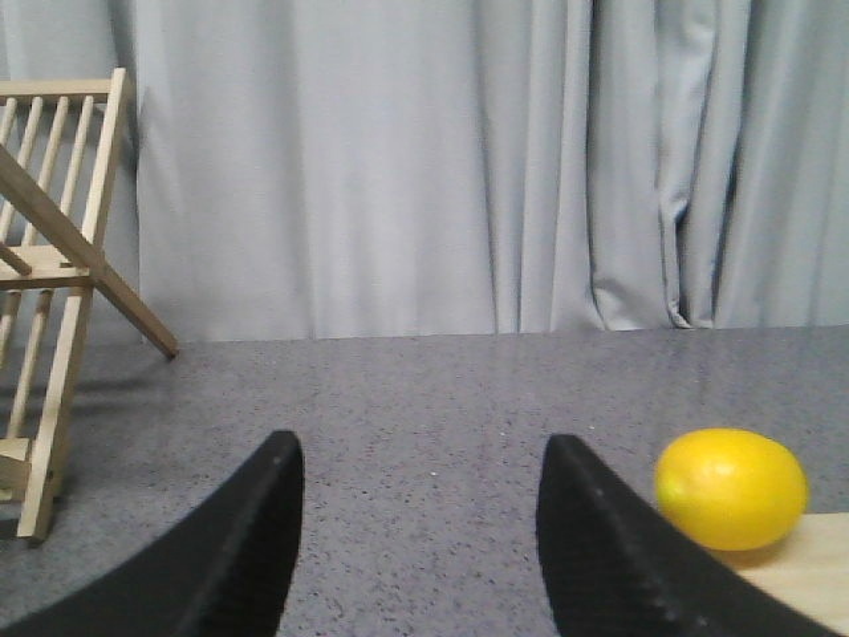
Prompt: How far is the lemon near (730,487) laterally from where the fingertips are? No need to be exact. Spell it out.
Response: right by sixteen centimetres

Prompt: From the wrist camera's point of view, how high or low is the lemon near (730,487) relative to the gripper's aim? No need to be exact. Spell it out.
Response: down by fourteen centimetres

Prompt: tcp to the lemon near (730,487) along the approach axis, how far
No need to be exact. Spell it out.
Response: eighteen centimetres

